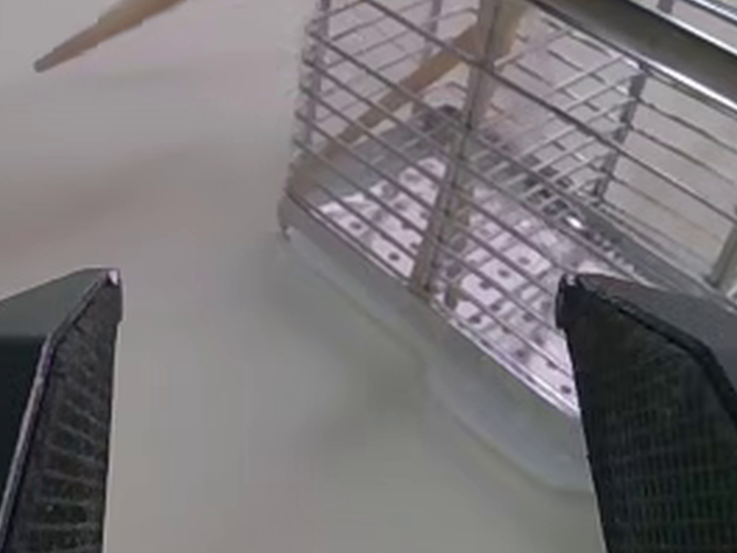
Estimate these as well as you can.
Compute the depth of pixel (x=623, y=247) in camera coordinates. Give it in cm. 32.5 cm.
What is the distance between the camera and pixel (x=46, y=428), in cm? 7.1 cm.
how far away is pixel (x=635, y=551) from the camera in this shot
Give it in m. 0.091 m.
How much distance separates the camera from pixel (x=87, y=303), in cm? 8.9 cm.
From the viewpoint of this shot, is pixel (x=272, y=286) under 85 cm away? Yes.
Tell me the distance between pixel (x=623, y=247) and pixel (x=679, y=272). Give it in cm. 2.4 cm.
